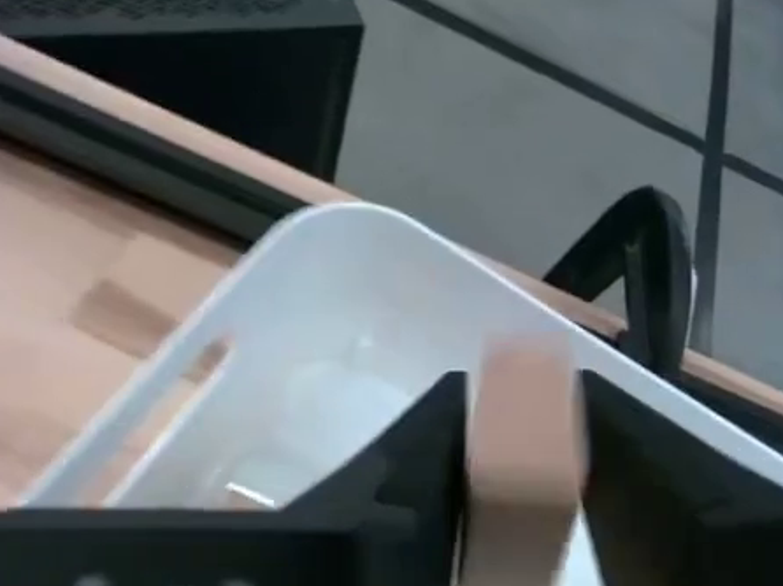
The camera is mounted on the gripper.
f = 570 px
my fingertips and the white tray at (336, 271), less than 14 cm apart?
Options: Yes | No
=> Yes
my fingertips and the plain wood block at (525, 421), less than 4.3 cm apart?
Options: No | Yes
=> Yes
